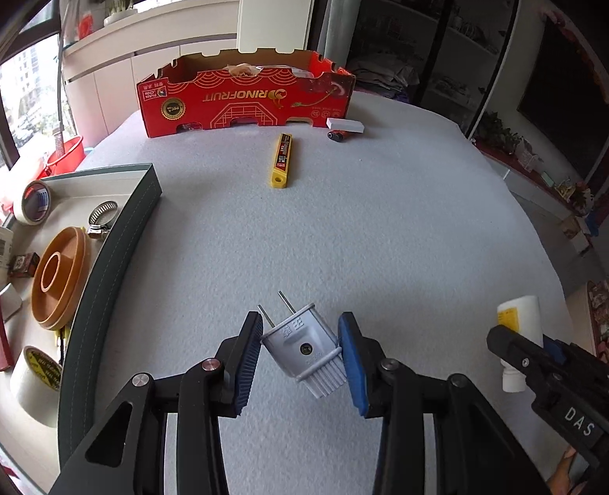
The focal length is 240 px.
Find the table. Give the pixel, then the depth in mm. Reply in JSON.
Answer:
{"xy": [384, 226], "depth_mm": 211}

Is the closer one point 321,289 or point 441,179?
point 321,289

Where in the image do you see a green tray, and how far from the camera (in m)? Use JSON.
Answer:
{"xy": [122, 242], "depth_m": 0.139}

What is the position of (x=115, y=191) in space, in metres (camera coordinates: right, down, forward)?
(-0.192, -0.060, 0.185)

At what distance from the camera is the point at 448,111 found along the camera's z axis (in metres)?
1.131

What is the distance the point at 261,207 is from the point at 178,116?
198mm

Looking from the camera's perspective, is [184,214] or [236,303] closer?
[236,303]

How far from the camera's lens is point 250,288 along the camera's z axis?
15.7 cm

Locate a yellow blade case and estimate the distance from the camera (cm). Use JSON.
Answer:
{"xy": [282, 160], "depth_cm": 23.6}

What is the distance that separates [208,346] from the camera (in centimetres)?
12.9

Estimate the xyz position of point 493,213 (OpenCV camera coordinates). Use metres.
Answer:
(0.276, -0.053, 0.270)

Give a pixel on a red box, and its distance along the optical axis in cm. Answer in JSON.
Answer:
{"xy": [243, 101], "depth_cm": 26.3}

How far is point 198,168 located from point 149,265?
0.122 meters

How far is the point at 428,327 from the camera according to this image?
0.156 m

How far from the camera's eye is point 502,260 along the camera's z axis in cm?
21.4

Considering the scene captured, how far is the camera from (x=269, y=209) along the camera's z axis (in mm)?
204

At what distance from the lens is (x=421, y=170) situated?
0.291 meters

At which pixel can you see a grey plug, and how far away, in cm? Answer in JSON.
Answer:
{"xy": [304, 344], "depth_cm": 10.2}

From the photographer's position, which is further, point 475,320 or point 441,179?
point 441,179

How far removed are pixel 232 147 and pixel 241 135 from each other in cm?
3.4

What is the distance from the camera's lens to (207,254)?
0.551 ft

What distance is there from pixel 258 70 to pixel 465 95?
1483 mm

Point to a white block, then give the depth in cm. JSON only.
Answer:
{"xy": [345, 124], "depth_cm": 29.4}
